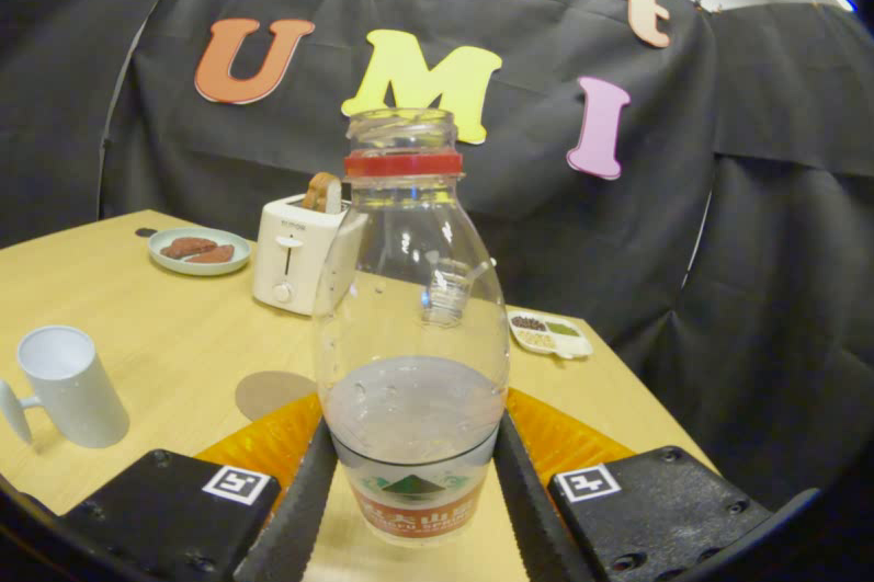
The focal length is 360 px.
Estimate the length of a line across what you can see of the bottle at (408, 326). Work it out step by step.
Actual size ≈ 5.6 cm
Endpoints: (314, 333), (506, 320)
Size in pixels = √((506 − 314)² + (333 − 320)²) = 192 px
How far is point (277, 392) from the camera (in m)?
0.330
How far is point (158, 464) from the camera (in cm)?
6.0
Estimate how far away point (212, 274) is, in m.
0.534
